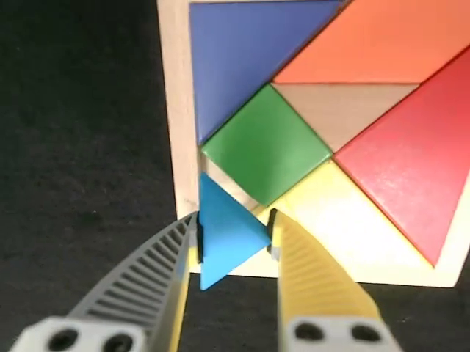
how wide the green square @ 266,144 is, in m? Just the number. 0.036
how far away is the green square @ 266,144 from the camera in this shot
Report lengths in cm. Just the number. 12.5
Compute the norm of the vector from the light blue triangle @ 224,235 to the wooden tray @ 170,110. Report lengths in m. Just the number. 0.050
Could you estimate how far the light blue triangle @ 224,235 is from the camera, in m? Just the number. 0.114
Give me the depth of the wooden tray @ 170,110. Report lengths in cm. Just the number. 12.4
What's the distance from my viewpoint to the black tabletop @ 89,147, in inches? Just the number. 5.5
